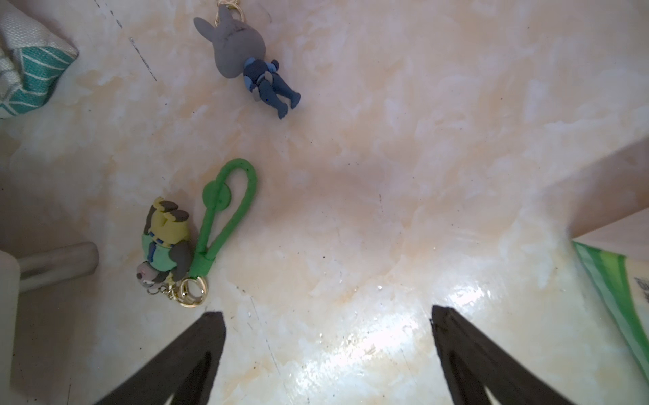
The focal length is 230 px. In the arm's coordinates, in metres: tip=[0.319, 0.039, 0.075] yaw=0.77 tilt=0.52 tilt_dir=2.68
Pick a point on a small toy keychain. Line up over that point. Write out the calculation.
Small toy keychain: pixel (237, 41)
Going straight down, the gripper lands at: (346, 278)
Error right in the picture ≈ -0.064 m
Error up in the picture ≈ 0.142 m
Picture right, in the arm's axes = (cos(yaw), sin(yaw)) = (cos(0.77), sin(0.77)) = (0.718, 0.696)
Picture up, in the arm's axes = (-sin(yaw), cos(yaw)) = (-0.696, 0.718)
Move = error right * picture right + error up * picture up = -0.064 * (0.718, 0.696) + 0.142 * (-0.696, 0.718) = (-0.145, 0.057) m
Target = tip + move = (0.319, 0.039) + (-0.145, 0.057) = (0.174, 0.096) m
Distance to move = sqrt((-0.145)^2 + 0.057^2) = 0.156 m
Lined up already (within 0.02 m)? 0.156 >= 0.02, so no
